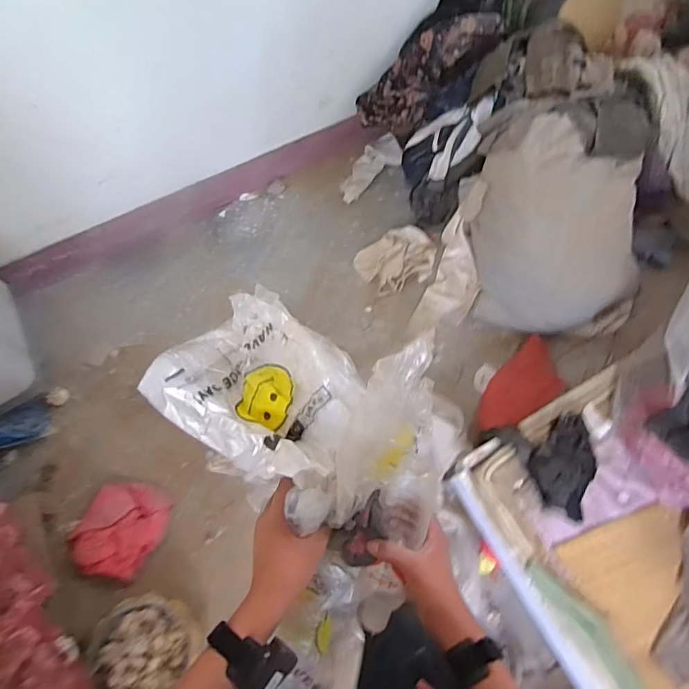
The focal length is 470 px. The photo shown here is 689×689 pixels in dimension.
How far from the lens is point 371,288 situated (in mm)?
1756

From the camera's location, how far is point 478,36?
1.49 meters

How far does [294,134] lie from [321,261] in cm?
51.5

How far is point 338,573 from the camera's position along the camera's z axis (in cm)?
52.4

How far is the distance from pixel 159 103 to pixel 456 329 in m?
1.29

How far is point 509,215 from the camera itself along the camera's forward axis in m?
1.45

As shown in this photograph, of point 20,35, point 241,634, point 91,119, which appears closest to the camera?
point 241,634

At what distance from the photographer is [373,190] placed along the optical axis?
6.254ft

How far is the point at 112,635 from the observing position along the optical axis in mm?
1239

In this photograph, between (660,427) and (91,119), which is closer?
(660,427)

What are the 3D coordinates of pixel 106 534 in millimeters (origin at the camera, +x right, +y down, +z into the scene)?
(-692, 551, 1353)

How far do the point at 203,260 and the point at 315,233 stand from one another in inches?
17.55

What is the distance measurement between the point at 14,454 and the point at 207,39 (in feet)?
4.77

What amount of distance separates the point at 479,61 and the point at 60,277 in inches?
63.16

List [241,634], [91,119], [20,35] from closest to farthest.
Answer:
1. [241,634]
2. [20,35]
3. [91,119]

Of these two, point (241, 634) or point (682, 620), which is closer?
point (241, 634)

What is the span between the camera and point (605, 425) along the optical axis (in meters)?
1.24

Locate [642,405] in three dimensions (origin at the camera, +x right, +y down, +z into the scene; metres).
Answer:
(0.740, 0.151, 1.157)

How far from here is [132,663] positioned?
1194 millimetres

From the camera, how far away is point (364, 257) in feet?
5.78

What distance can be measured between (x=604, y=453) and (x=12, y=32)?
190.1 centimetres

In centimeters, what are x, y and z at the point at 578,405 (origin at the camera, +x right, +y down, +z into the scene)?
(63.6, 16.5, 126.6)
